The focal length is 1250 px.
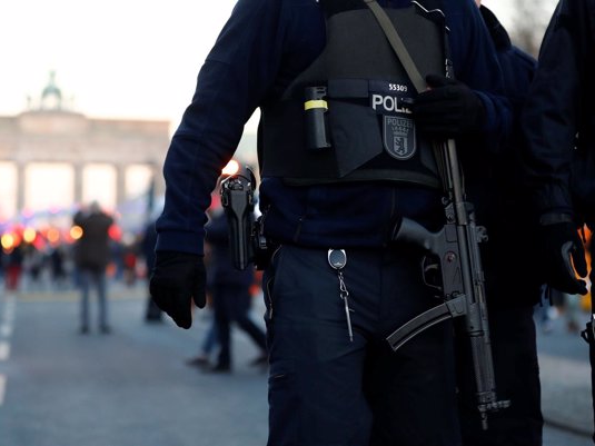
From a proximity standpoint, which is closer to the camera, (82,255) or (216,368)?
(216,368)

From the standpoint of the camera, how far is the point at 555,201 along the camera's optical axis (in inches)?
132

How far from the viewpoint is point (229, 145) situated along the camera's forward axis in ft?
10.3

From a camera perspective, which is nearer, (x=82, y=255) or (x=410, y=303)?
(x=410, y=303)

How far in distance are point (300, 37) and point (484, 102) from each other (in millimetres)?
515

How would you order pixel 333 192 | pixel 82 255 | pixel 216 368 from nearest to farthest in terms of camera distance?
pixel 333 192 → pixel 216 368 → pixel 82 255

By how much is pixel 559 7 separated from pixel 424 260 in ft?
3.24

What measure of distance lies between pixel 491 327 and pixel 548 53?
84 cm

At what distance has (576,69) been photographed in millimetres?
3493

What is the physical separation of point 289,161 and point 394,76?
13.2 inches

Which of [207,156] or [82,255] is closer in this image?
[207,156]

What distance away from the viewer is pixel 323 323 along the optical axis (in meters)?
2.92

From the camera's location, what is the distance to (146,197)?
48.0 m

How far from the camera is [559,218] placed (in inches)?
131

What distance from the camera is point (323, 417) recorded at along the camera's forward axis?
2.86 m

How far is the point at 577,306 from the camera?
588 inches

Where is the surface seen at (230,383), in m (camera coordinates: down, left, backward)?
(1.23, 0.51, -9.59)

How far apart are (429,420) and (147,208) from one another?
1575 inches

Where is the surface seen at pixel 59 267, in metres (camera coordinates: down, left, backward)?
(1.29, 6.92, -36.17)

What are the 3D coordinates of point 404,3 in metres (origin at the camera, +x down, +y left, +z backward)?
(-0.55, -0.27, -3.14)

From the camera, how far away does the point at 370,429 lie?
2955mm

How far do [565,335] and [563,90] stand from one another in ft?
36.4

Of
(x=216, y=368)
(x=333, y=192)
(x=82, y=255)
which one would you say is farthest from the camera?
(x=82, y=255)
